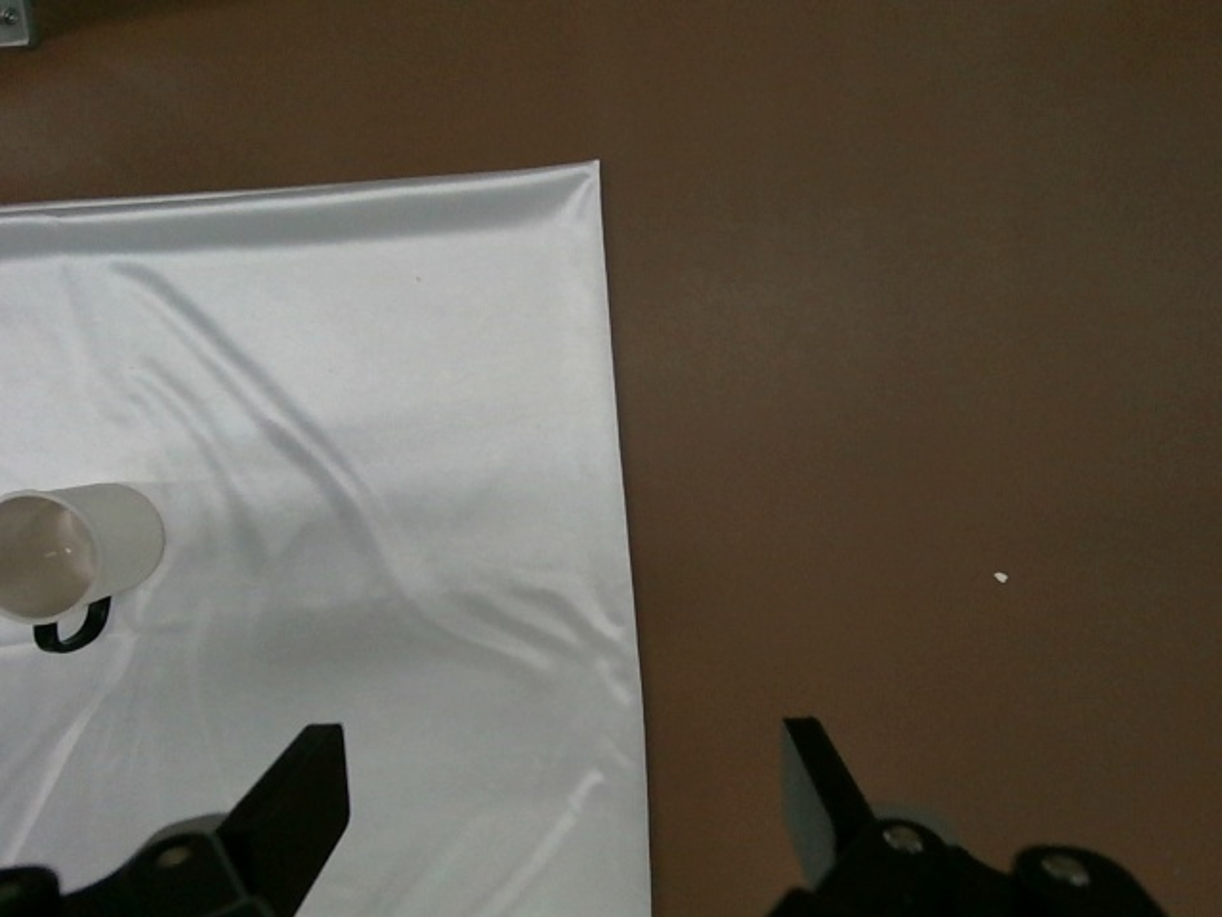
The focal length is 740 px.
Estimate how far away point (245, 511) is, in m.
0.59
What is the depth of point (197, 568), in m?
0.60
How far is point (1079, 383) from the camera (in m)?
0.58
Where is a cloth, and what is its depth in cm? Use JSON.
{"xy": [350, 381], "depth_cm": 58.5}
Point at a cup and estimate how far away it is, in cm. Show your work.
Position in the image: (65, 572)
Edges: (82, 488), (82, 646)
Apparent size = 646 - 488 = 158 px
True size ≈ 12.1 cm
Depth = focal length · true size / apparent size = 740 · 12.1 / 158 = 56.7 cm
